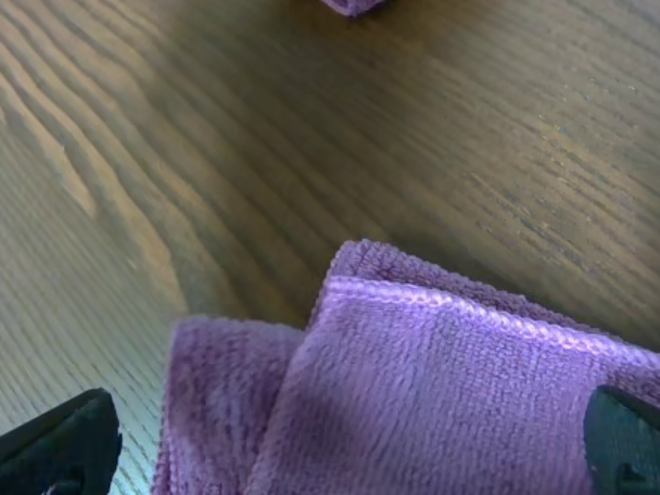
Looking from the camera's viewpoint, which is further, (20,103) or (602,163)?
(20,103)

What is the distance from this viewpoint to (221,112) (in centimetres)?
20.5

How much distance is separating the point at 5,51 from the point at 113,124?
0.278ft

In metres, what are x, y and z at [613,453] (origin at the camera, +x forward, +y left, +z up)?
(0.085, -0.051, -0.037)

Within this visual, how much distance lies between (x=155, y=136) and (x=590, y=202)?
0.565 feet

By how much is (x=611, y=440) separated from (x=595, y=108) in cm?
13.4

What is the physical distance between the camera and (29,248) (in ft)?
0.65

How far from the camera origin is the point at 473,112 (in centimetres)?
18.4

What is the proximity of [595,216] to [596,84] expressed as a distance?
5.5cm

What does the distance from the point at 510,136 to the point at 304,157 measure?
0.08m

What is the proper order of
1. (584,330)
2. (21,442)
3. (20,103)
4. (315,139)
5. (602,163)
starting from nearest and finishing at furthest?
(21,442) → (584,330) → (602,163) → (315,139) → (20,103)

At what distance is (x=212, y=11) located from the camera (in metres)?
0.23

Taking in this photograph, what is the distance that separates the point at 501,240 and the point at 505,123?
0.05 metres

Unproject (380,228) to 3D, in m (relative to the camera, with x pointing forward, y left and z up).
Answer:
(0.174, -0.018, 0.007)

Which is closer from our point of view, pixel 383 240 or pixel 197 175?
pixel 383 240

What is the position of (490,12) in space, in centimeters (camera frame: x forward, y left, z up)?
(19.9, -6.8, 9.8)

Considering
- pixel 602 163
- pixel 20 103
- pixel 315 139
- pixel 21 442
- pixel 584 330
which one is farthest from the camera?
pixel 20 103

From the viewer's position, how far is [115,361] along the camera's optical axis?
0.17m

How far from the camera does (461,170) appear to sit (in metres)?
0.18

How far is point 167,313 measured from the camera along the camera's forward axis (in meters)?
0.18

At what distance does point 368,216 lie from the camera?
0.18 m

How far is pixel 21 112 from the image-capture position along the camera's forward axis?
22.5 cm
